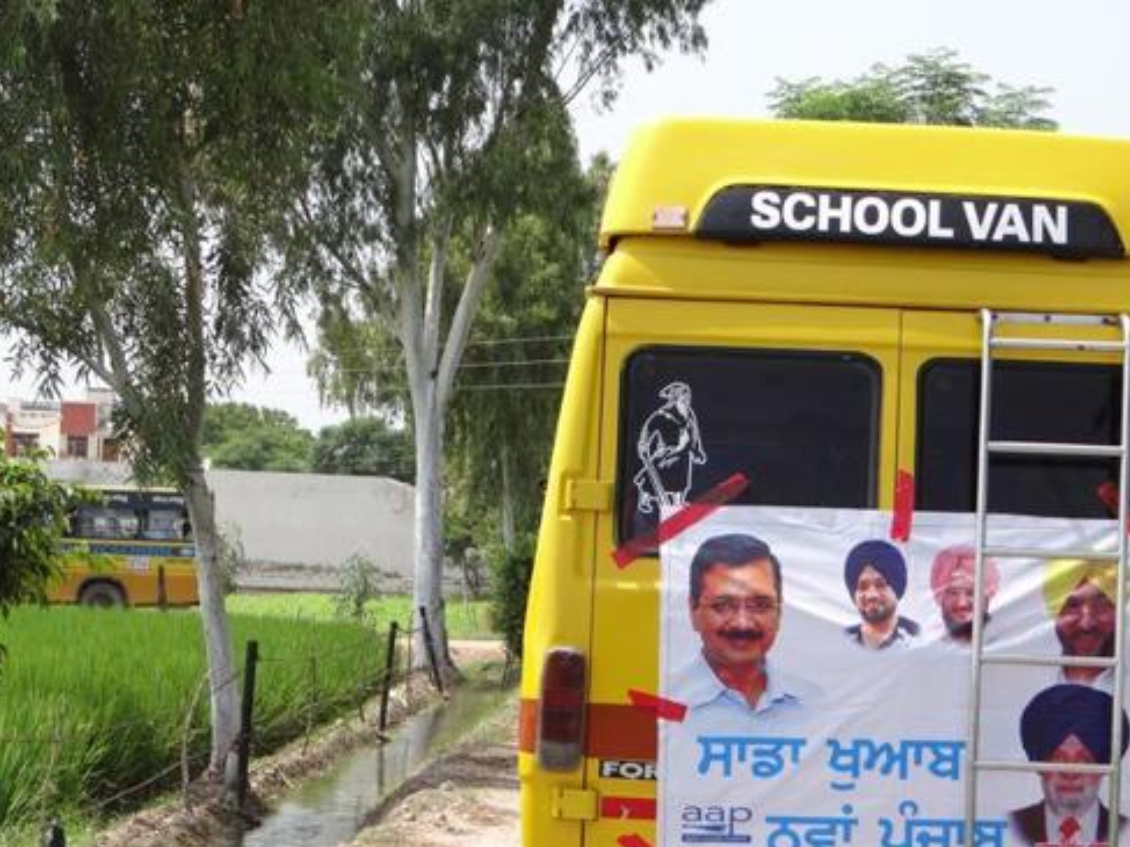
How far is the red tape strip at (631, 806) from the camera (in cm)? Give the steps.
Opposite edges: (600, 806), (656, 810)
Real size ≈ 17.9 cm
Apparent size = √((656 - 600)² + (810 - 806)²) = 56 px
Focal length ≈ 1990 px
Depth = focal length · real size / apparent size = 1990 · 17.9 / 56 = 636.1 cm
